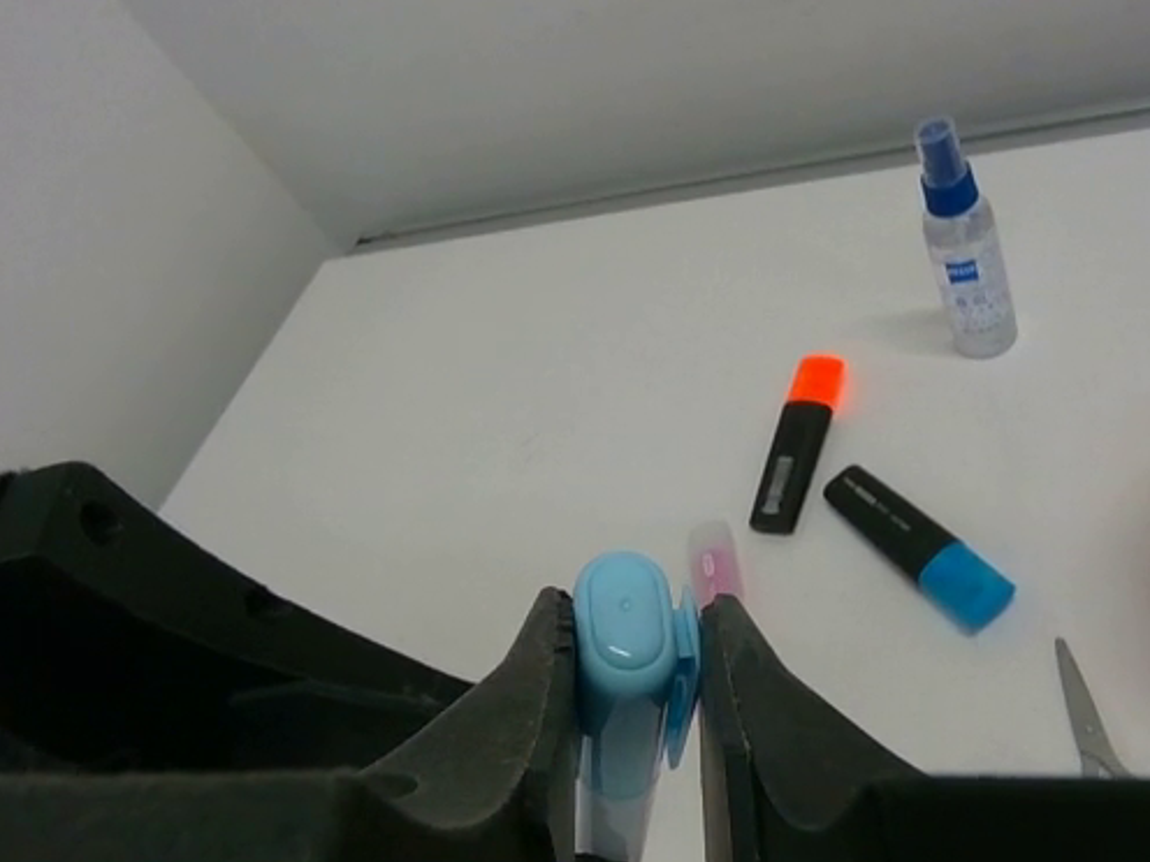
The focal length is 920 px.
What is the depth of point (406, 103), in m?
0.779
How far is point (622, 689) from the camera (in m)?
0.122
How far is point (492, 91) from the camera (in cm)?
73.8
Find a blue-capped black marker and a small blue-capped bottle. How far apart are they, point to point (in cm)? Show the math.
Blue-capped black marker: pixel (956, 580), depth ≈ 38.4 cm
Small blue-capped bottle: pixel (961, 237), depth ≈ 40.8 cm
Offset in the image plane ≈ 15.2 cm
Depth offset = 40.8 − 38.4 = 2.4 cm
Distance = √(offset in the image plane² + depth offset²) = √(15.2² + 2.4²) = 15.4 cm
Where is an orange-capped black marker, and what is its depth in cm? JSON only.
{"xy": [817, 388], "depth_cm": 48.1}
